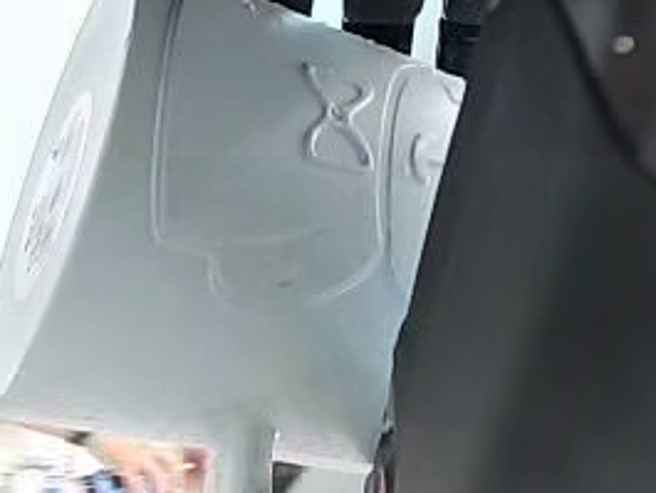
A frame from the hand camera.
- need distance the surface at (204, 26) to the surface at (461, 191)
(A) 2.1 cm
(B) 4.5 cm
- B
- please estimate depth for the surface at (204, 26)
(A) 16.7 cm
(B) 9.0 cm
- B
- What depth does the camera see the surface at (328, 365) at?
(A) 2.3 cm
(B) 18.8 cm
(C) 4.6 cm
(D) 9.3 cm
- D
- Guess how far the surface at (204, 194) is from the lens.
(A) 8.7 cm
(B) 31.0 cm
(C) 16.4 cm
- A
- Which sits in front relative to the camera, the surface at (461, 191) or the surface at (92, 194)?
(A) the surface at (92, 194)
(B) the surface at (461, 191)
- B
- I'm checking: the surface at (305, 189) further than 20 cm from the camera?
(A) No
(B) Yes
- A
- What's the range from the camera to the surface at (352, 293)?
(A) 25.2 cm
(B) 9.3 cm
(C) 15.3 cm
(D) 5.6 cm
- B
- How far apart, point to point, are the surface at (92, 194) and the surface at (328, 365)?
(A) 3.5 cm
(B) 9.5 cm
(C) 2.1 cm
(D) 5.7 cm
- A
